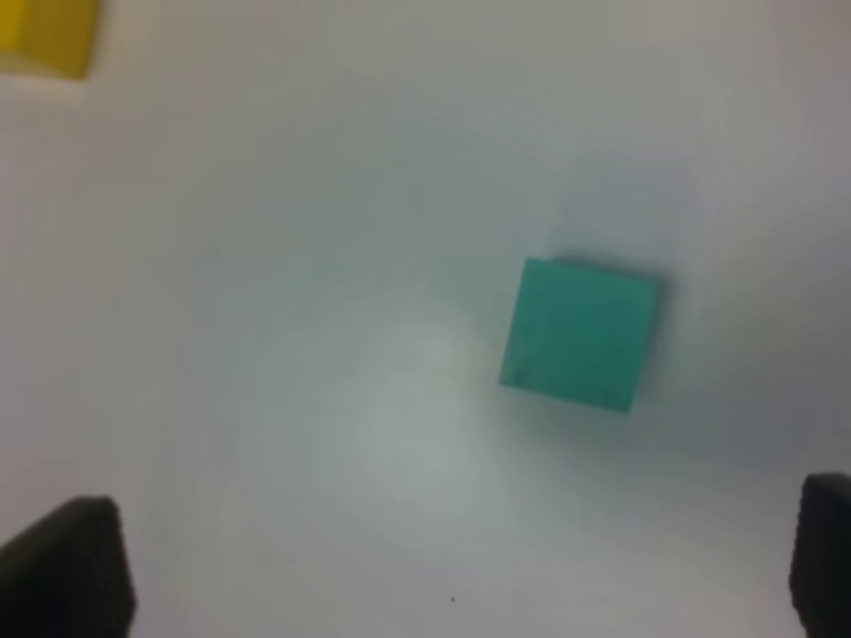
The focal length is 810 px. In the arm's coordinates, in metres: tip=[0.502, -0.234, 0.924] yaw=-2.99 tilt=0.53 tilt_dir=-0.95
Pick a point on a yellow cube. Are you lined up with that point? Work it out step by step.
Yellow cube: pixel (45, 33)
Going straight down, the gripper lands at: (543, 440)
Offset right in the image ≈ -0.186 m
Offset up in the image ≈ 0.153 m
Image right, in the arm's axes = (cos(yaw), sin(yaw)) = (cos(-2.99), sin(-2.99)) = (-0.989, -0.151)
Image up, in the arm's axes = (-sin(yaw), cos(yaw)) = (0.151, -0.989)
Move = offset right × image right + offset up × image up = -0.186 × (-0.989, -0.151) + 0.153 × (0.151, -0.989) = (0.207, -0.123) m
Target = tip + move = (0.502, -0.234) + (0.207, -0.123) = (0.709, -0.357) m
Length of the move = √(0.207² + (-0.123)²) = 0.241 m
Lined up (within 0.02 m)? 0.241 ≥ 0.02, so no
